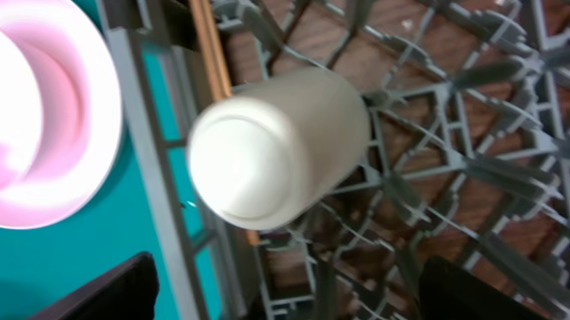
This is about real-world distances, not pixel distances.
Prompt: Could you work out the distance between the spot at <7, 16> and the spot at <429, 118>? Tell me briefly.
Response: Approximately 30.9 cm.

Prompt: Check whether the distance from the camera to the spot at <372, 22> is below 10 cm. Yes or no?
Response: No.

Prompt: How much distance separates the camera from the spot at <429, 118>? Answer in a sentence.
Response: The spot at <429, 118> sits about 20.6 cm away.

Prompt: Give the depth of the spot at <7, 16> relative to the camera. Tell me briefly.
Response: Roughly 23.9 cm.

